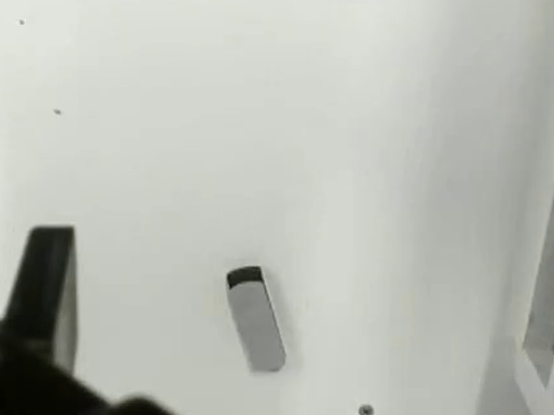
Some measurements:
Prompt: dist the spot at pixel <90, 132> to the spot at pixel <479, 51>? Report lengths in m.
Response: roughly 0.183 metres

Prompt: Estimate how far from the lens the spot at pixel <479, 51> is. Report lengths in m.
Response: roughly 0.439 metres

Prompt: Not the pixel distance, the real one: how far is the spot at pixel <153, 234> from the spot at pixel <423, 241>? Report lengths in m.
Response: roughly 0.130 metres

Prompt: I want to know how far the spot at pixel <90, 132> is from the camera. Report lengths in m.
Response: roughly 0.451 metres

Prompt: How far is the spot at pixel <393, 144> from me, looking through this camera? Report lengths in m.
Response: roughly 0.453 metres

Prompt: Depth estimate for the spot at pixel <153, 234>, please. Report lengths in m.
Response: roughly 0.468 metres

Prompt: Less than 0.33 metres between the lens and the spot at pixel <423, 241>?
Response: nope

